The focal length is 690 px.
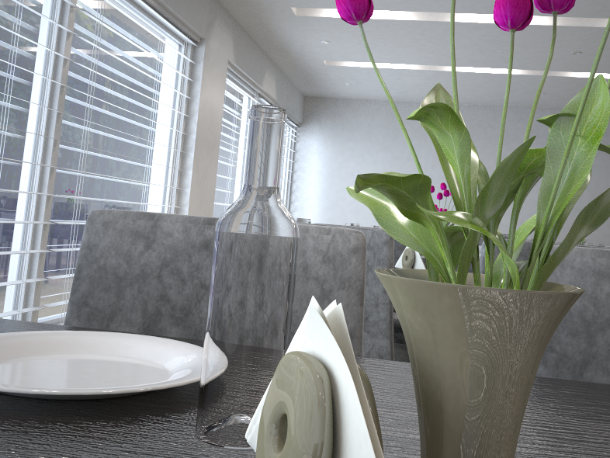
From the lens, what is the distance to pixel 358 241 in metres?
0.89

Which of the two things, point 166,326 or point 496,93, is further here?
point 496,93

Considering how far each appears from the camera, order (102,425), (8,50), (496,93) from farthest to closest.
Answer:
(496,93)
(8,50)
(102,425)

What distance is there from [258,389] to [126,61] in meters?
3.99

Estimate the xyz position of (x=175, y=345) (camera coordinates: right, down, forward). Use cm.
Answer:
(-11, 10, 62)

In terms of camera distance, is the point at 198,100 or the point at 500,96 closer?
the point at 198,100

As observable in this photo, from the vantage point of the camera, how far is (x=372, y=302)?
4.93 feet

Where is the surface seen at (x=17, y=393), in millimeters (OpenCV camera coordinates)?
(-188, 107, 472)

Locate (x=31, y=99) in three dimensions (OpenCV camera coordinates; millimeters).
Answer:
(-1354, -640, 3402)

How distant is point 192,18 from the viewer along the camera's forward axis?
4.95m

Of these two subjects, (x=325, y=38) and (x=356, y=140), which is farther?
(x=356, y=140)

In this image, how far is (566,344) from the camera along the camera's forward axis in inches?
32.2

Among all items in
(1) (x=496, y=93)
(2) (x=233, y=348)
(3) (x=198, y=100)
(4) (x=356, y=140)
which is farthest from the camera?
(4) (x=356, y=140)

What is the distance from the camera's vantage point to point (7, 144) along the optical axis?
326 centimetres

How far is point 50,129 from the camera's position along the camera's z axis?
11.5 ft

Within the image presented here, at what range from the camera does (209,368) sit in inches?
16.2

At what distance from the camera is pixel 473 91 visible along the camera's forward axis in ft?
26.8

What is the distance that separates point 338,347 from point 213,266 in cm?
16

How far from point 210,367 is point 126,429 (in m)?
0.07

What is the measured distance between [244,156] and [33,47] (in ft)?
13.2

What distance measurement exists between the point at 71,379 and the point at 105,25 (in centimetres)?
366

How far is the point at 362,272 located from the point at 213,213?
223 inches

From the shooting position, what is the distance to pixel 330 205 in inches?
371
